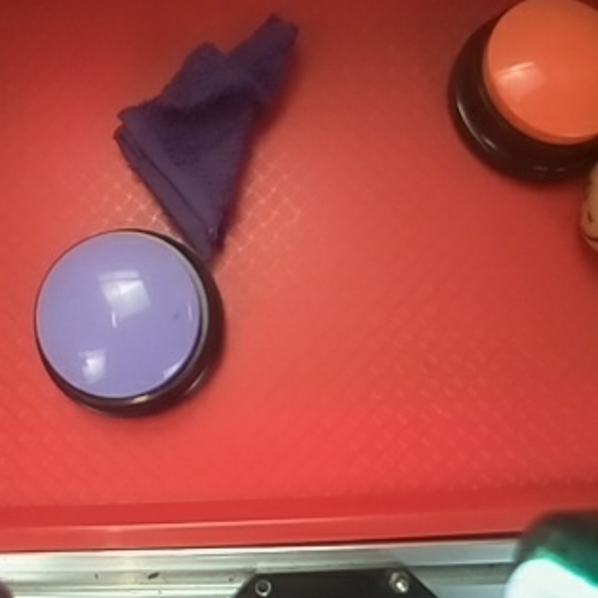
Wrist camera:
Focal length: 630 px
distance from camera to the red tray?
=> 29.6 cm
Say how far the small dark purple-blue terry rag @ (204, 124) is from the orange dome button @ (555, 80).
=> 15.9 cm
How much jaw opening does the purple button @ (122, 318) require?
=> 7.8 cm
